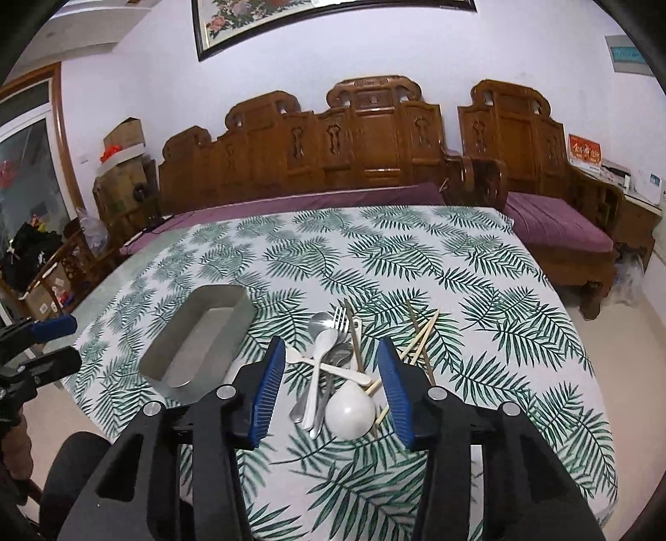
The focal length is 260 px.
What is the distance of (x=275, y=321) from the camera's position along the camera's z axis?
0.409 metres

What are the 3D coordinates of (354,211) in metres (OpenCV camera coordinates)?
(0.068, -0.211, 0.757)

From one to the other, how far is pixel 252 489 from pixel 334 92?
1.598 m

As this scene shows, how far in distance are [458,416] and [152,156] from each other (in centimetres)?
254.5

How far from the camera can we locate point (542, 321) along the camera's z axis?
11.76 inches

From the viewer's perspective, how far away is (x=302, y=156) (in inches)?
53.63

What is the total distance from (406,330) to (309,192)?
4.089 ft

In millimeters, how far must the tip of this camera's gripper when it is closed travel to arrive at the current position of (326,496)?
181

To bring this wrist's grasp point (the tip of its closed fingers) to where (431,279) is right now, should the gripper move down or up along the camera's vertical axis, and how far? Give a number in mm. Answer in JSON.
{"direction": "up", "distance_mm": 39}

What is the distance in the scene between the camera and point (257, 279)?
524 mm

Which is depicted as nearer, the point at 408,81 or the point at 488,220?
the point at 488,220

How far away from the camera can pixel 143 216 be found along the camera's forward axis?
1.573m

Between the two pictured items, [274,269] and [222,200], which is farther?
[222,200]

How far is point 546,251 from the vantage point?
67.6 centimetres

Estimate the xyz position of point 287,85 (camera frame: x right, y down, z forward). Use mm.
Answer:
(-266, -1174, 1193)

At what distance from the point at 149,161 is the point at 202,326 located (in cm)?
218.1

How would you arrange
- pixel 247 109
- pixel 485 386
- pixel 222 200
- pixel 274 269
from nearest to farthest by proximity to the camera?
pixel 485 386 → pixel 274 269 → pixel 247 109 → pixel 222 200

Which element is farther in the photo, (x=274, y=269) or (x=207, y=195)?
(x=207, y=195)

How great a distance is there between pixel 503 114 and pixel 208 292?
1.569 m

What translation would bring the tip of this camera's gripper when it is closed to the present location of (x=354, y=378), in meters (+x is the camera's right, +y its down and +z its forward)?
(0.026, 0.075, 0.150)

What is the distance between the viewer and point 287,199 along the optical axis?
1.383 m

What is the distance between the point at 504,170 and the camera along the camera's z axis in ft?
2.141

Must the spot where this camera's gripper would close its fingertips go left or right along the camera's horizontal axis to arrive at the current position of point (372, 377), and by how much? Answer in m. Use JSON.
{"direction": "right", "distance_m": 0.050}

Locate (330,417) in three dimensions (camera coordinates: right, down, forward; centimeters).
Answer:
(-0.1, 14.8, 25.2)

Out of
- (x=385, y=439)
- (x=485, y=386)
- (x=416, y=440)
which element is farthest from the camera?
(x=485, y=386)

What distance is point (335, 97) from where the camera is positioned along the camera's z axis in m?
1.174

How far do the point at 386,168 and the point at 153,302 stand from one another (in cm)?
123.2
